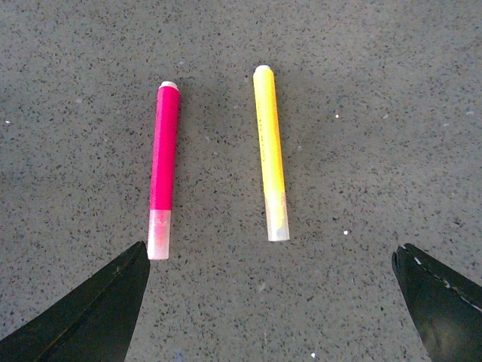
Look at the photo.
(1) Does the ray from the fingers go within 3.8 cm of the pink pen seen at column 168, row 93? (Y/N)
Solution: N
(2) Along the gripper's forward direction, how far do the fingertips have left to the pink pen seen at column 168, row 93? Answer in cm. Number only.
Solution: 14.7
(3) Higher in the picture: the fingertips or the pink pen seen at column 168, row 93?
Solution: the pink pen seen at column 168, row 93
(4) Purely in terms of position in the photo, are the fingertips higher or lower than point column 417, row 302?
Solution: higher
